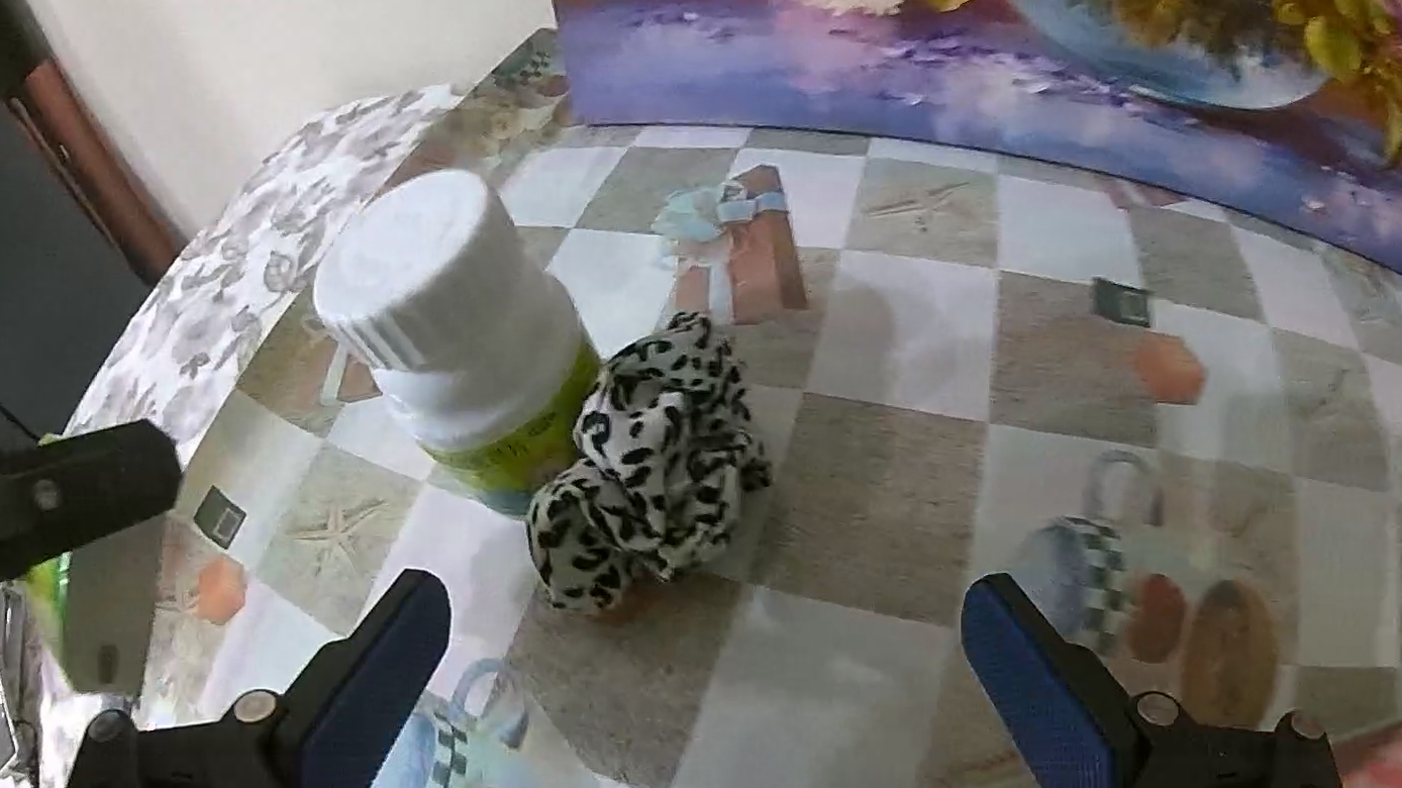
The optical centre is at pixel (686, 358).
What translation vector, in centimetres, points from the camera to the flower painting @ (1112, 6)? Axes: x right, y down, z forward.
(17.4, -16.3, 18.1)

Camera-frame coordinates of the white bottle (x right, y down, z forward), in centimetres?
(-4.9, -0.9, 13.1)

